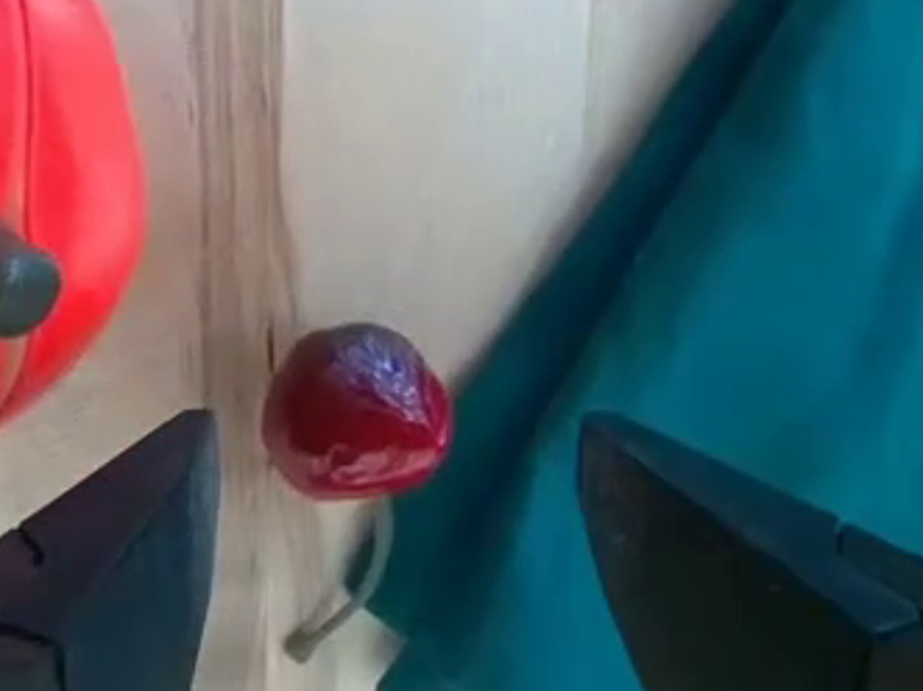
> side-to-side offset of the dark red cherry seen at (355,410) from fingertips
0.8 centimeters left
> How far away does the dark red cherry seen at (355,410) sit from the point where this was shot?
approximately 11.2 centimeters
